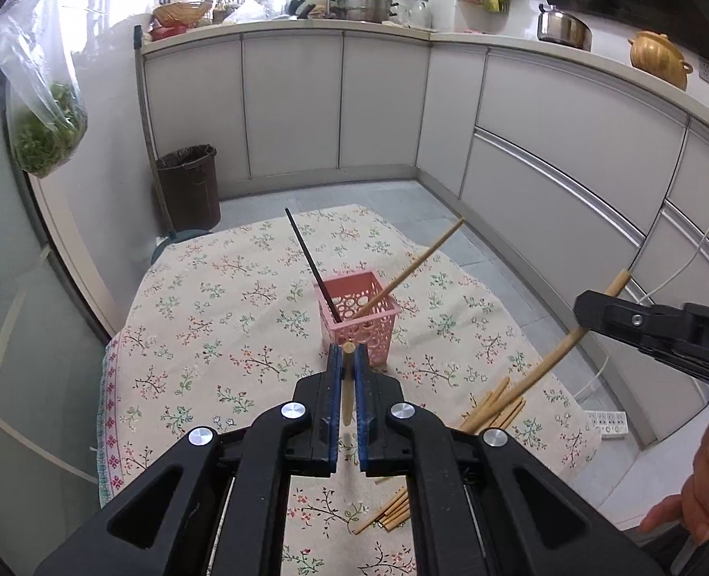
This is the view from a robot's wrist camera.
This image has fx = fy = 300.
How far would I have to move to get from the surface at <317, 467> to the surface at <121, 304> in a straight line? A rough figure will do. 82 cm
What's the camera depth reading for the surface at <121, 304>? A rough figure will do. 61 cm
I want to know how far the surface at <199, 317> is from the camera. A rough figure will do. 41 cm
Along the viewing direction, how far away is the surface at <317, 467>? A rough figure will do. 7 cm
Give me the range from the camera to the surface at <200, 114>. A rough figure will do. 92 cm
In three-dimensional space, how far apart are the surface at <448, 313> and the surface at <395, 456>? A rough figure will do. 39 cm
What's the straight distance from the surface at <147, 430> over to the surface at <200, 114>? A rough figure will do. 114 cm
